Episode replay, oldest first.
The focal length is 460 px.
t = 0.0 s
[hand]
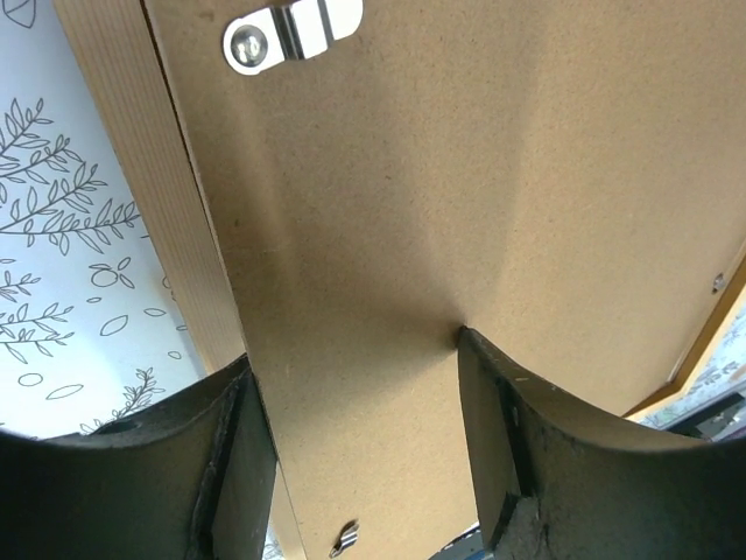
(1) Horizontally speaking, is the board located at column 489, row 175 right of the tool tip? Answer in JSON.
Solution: {"answer": true}
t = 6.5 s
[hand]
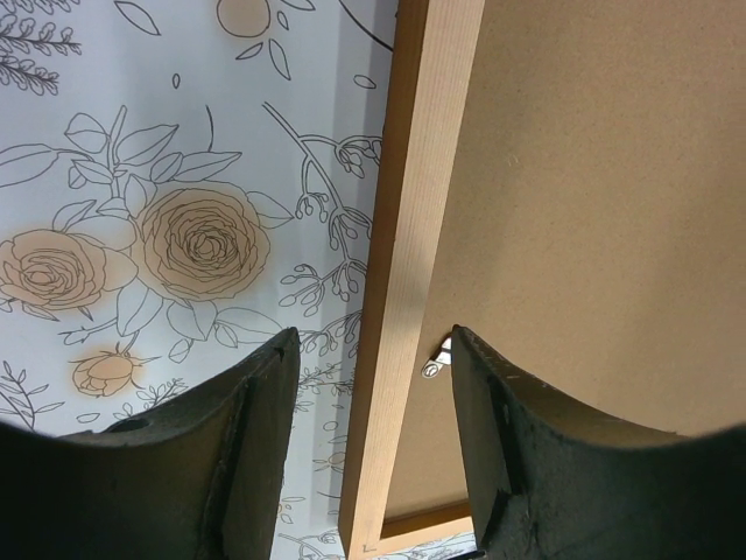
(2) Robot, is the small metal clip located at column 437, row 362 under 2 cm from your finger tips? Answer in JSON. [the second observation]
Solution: {"answer": false}
